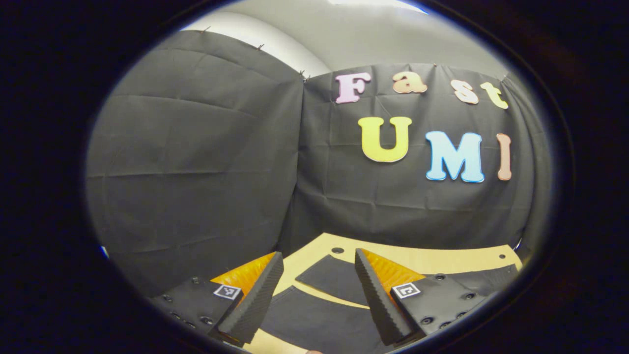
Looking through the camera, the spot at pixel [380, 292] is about 0.059 m away.
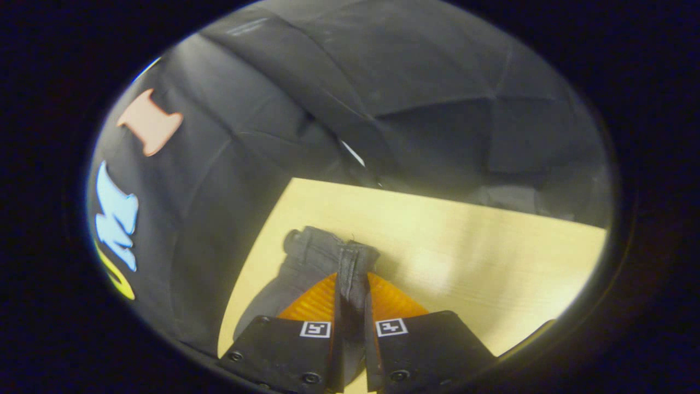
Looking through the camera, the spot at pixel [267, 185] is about 0.491 m away.
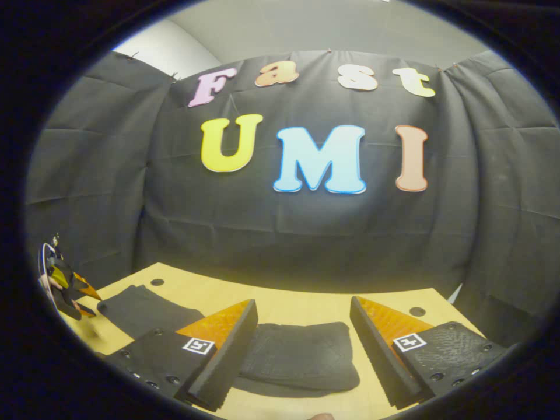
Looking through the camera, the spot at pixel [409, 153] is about 0.591 m away.
